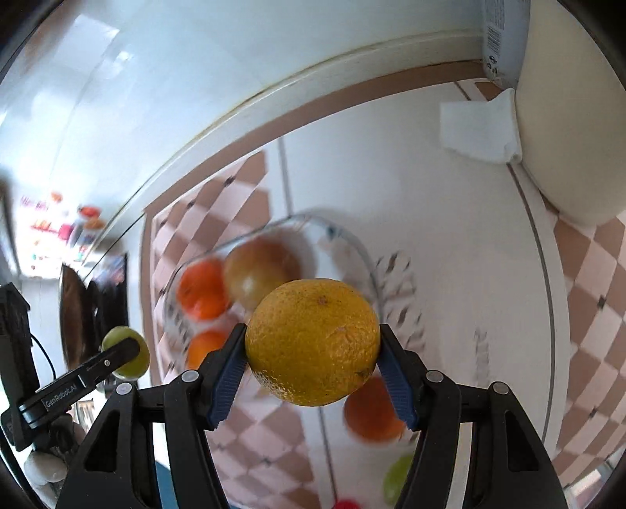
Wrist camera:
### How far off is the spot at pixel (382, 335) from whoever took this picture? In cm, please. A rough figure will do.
9 centimetres.

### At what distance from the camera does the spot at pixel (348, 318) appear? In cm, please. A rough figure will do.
8 centimetres.

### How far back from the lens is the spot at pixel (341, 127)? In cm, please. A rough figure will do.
23 centimetres.

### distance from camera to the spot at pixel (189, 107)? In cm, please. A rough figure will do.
23 centimetres.

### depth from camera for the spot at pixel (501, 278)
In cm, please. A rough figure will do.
15 centimetres.

